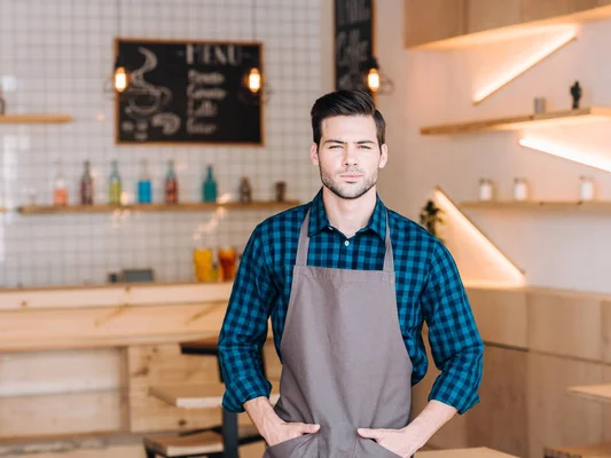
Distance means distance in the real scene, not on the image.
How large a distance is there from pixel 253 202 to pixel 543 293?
2705mm

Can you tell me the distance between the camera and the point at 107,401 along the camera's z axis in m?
6.63

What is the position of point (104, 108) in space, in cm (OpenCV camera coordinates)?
(-131, -79, 719)

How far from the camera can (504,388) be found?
544cm

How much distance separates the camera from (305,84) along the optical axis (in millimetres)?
7575

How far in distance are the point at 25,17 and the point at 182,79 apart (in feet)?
3.52

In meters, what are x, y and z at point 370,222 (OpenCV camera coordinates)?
(0.13, -0.01, 2.24)

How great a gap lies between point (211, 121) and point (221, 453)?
125 inches

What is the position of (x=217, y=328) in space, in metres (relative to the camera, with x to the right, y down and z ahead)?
(-0.51, 0.58, 6.40)

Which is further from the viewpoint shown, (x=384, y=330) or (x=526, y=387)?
(x=526, y=387)

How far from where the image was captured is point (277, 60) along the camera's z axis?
7.54 meters

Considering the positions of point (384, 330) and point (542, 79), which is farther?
point (542, 79)

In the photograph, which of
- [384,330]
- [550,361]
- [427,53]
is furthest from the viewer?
[427,53]

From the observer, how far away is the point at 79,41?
7.12m

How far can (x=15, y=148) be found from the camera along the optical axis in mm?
7042

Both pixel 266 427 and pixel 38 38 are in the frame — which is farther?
pixel 38 38

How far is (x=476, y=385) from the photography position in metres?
2.23

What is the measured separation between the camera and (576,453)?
14.0 feet

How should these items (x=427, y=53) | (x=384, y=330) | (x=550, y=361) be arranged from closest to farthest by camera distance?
(x=384, y=330)
(x=550, y=361)
(x=427, y=53)

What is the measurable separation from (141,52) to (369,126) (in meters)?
5.30

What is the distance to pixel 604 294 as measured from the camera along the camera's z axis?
501cm

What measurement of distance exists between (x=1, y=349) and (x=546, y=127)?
3180 millimetres

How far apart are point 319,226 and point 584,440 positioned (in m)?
3.12
